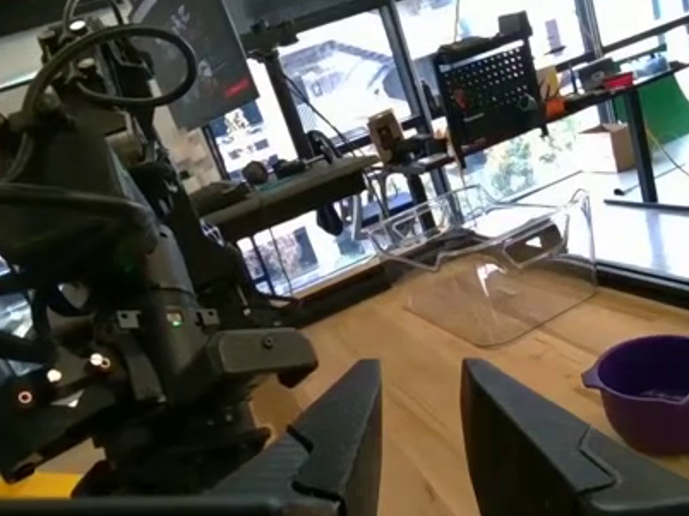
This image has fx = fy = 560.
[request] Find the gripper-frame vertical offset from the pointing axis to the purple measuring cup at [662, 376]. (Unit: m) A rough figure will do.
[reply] 0.13 m down.
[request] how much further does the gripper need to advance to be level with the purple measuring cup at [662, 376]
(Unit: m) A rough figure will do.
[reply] 0.23 m.
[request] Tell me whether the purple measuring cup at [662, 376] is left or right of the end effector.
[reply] Right.
